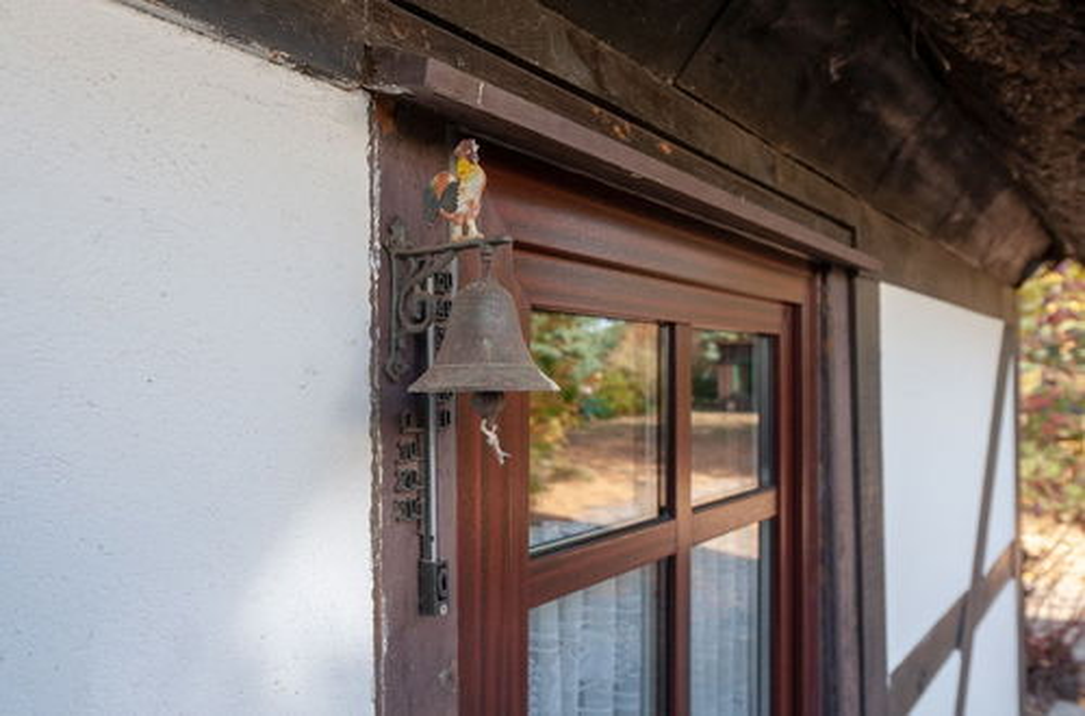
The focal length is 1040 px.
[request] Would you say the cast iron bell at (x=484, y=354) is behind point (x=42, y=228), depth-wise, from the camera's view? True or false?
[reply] True.
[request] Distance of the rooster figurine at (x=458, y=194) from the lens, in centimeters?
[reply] 94.1 centimeters.
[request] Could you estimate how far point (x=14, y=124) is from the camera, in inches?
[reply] 28.5 inches.
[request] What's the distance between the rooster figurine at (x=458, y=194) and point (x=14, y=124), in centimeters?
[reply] 36.5 centimeters.
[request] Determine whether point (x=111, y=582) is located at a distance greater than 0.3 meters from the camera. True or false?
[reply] True.
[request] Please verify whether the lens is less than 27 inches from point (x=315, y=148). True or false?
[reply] False.
